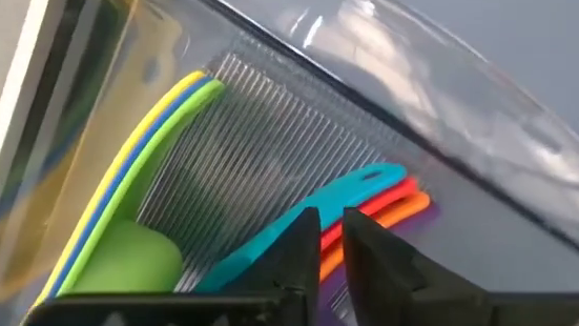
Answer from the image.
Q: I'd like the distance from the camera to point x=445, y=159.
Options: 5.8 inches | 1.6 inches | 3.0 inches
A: 5.8 inches
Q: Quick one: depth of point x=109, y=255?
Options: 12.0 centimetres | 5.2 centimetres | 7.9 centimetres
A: 12.0 centimetres
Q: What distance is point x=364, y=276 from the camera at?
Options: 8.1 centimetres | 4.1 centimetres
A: 8.1 centimetres
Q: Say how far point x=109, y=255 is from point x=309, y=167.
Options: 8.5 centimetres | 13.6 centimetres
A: 8.5 centimetres
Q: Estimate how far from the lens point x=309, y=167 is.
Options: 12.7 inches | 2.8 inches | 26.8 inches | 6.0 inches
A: 6.0 inches
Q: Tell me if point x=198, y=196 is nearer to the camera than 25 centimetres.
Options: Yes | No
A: Yes
